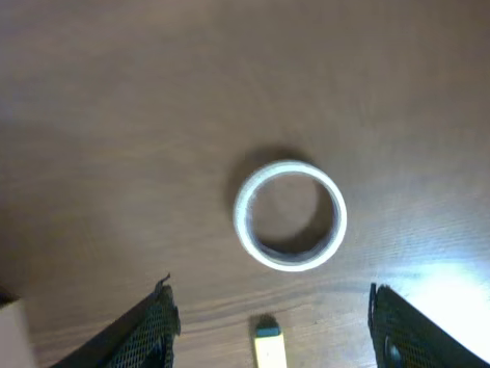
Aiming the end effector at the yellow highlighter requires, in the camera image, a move down.
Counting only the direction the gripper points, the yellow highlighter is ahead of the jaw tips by 14.1 cm.
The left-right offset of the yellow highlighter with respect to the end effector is 0.5 cm left.
